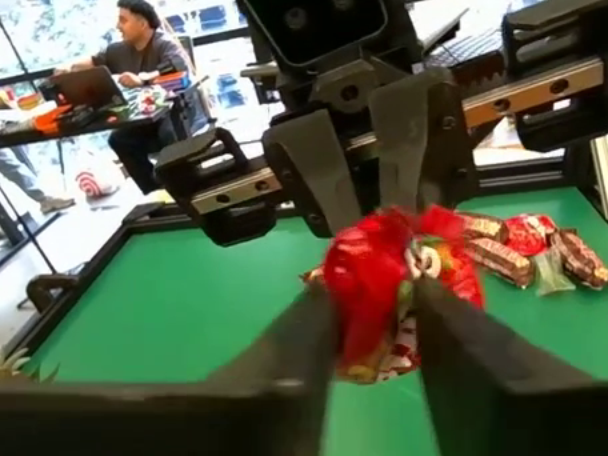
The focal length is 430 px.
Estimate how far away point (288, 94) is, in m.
0.172
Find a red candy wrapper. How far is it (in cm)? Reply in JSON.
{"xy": [372, 266], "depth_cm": 9.7}
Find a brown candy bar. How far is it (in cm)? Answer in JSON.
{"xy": [586, 267], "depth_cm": 45.0}
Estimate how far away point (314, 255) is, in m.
0.590
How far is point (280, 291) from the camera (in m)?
0.540
